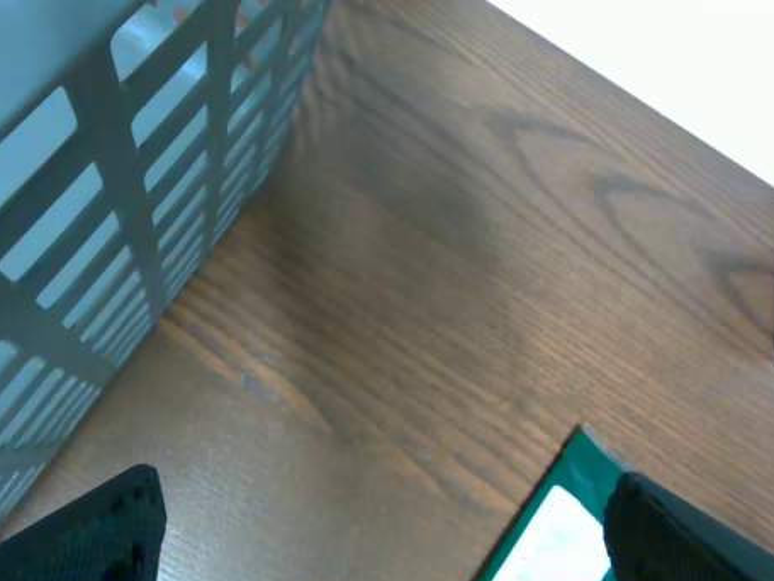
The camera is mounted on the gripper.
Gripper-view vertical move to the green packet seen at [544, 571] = down
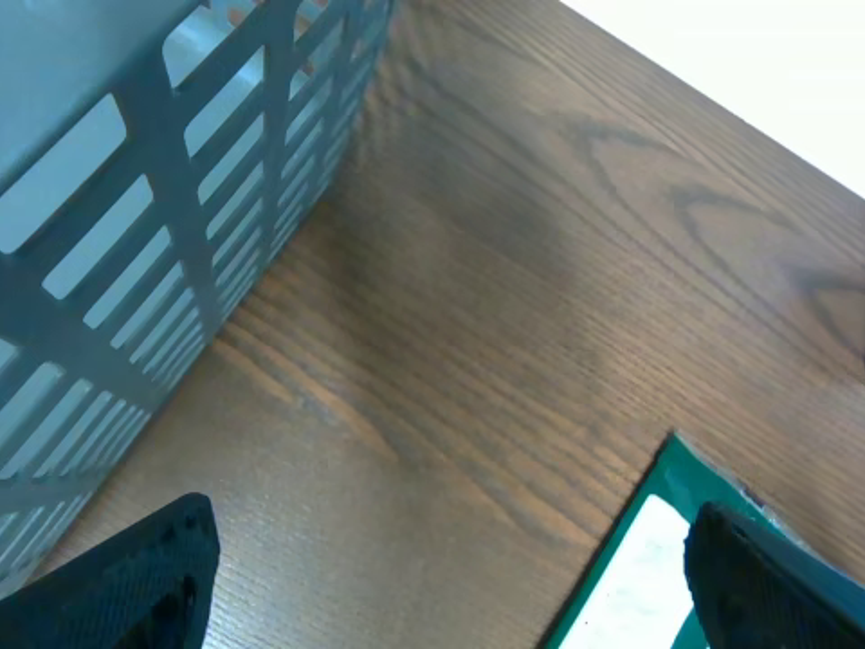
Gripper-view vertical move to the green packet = down
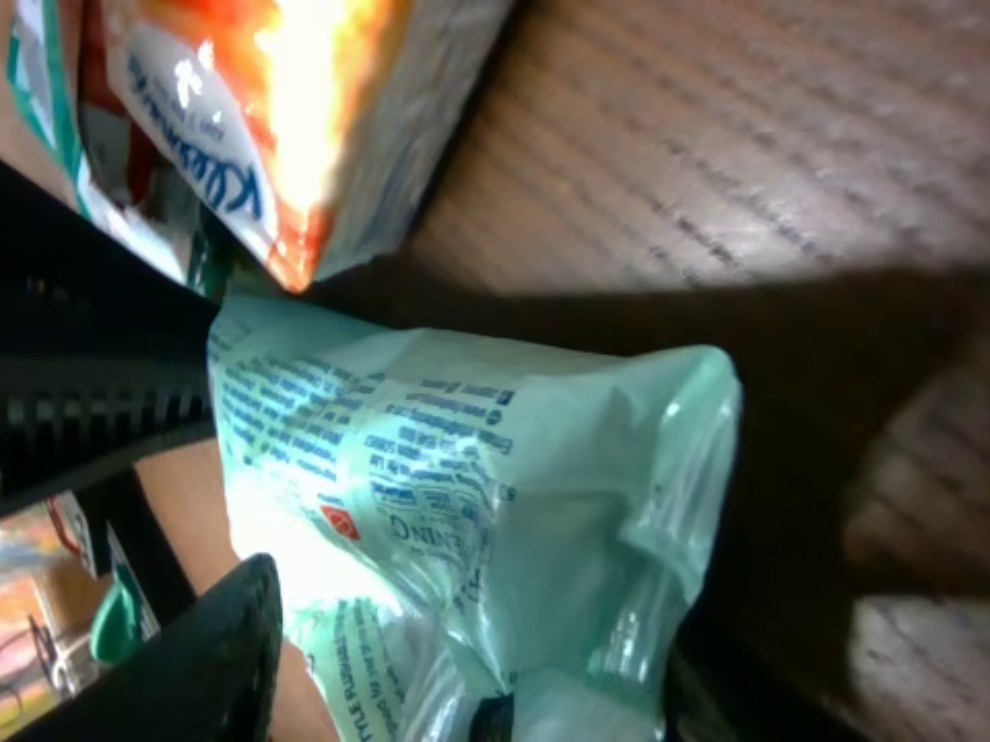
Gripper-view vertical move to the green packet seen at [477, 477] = up
